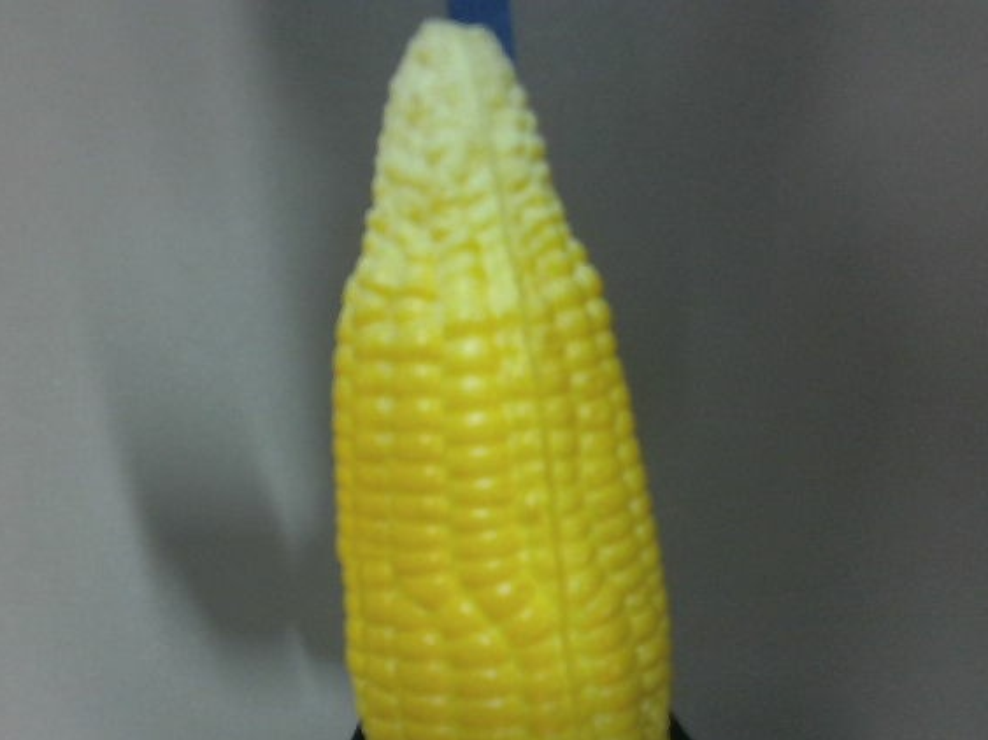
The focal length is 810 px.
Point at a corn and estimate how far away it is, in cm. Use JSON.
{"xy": [508, 653], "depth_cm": 9.6}
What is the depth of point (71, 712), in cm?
15.5
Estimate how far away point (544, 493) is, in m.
0.094
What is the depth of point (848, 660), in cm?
15.1
